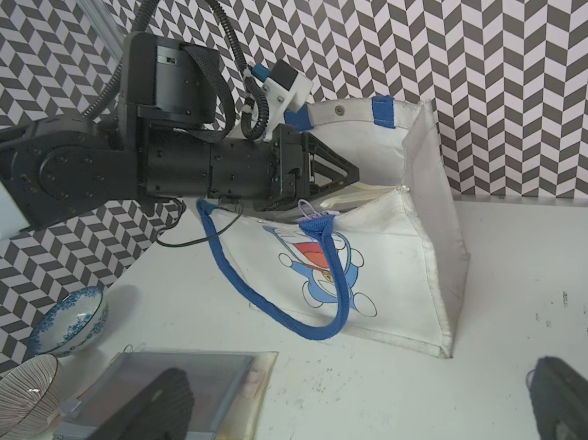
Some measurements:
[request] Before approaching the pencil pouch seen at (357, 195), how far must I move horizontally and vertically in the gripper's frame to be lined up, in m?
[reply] 0.010 m right / 0.061 m down.
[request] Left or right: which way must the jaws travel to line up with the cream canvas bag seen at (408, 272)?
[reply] Right.
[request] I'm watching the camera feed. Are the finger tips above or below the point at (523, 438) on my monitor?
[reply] Above.
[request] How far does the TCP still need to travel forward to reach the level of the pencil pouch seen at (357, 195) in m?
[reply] 0.222 m.
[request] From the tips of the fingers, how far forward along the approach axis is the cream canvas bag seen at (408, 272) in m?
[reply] 0.214 m.
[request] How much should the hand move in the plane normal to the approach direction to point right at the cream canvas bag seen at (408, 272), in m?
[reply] 0.063 m right / 0.139 m down.
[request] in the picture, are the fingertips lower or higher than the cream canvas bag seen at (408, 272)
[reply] Lower.
